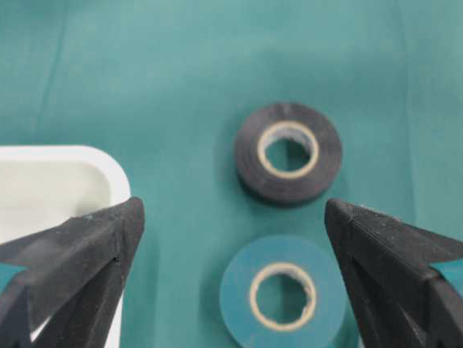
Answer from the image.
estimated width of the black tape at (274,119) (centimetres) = 6.6
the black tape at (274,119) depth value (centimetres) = 32.8
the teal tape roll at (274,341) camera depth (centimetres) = 28.5
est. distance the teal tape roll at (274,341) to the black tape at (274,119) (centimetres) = 13.6
